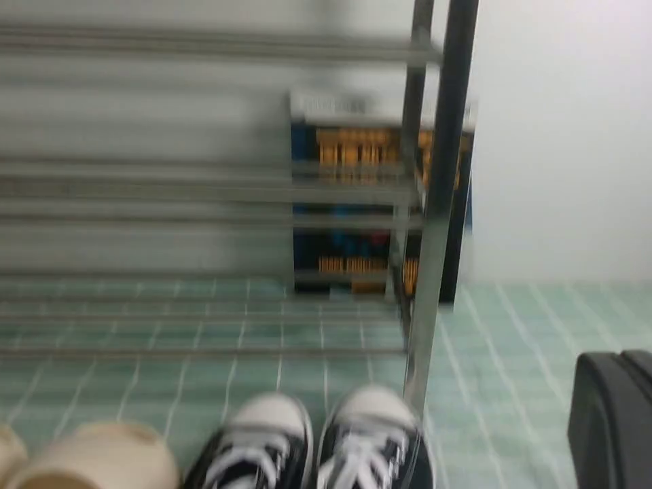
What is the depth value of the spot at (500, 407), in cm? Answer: 58.6 cm.
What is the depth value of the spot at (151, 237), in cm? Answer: 80.0 cm.
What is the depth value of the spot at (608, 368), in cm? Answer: 10.5 cm.
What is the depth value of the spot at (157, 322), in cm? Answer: 73.7 cm.
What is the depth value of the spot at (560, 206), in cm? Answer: 80.0 cm.
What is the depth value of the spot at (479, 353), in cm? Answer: 66.9 cm.
